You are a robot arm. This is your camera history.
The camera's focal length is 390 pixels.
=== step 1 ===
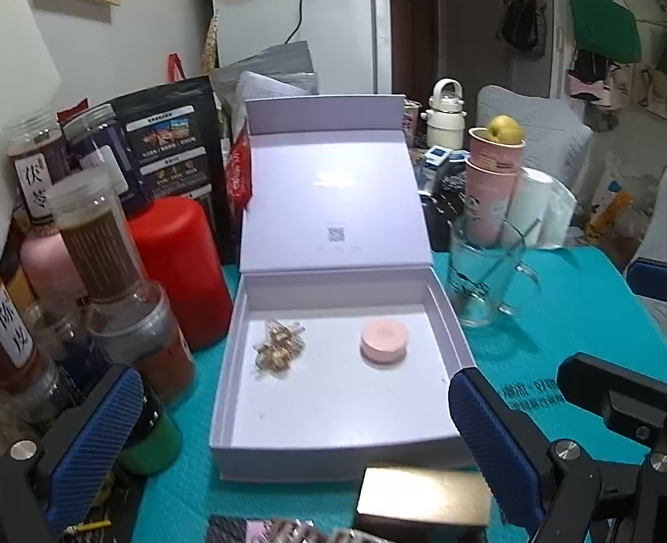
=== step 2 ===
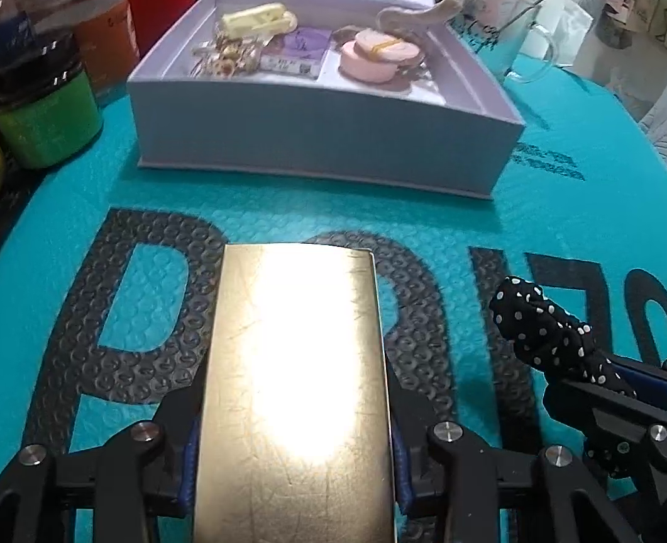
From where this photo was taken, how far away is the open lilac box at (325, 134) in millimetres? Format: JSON {"value_mm": 194}
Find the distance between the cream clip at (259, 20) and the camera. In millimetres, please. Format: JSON {"value_mm": 248}
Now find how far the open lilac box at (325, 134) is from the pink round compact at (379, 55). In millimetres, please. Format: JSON {"value_mm": 131}
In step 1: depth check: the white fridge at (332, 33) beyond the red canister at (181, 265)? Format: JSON {"value": true}
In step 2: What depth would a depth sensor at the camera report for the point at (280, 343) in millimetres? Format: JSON {"value_mm": 93}
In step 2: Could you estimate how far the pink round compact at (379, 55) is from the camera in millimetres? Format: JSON {"value_mm": 270}
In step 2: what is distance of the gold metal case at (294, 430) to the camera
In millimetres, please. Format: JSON {"value_mm": 82}
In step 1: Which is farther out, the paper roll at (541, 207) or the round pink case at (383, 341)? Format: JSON {"value": "paper roll"}
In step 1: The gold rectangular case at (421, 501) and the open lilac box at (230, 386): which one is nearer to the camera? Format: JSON {"value": "gold rectangular case"}
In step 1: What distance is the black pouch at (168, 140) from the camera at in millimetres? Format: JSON {"value_mm": 407}
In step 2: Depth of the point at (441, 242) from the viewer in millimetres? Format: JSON {"value_mm": 203}
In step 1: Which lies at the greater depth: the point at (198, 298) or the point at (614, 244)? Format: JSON {"value": "point at (614, 244)"}
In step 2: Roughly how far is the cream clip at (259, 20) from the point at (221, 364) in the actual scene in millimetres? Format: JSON {"value_mm": 269}
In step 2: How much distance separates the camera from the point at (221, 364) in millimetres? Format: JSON {"value_mm": 88}
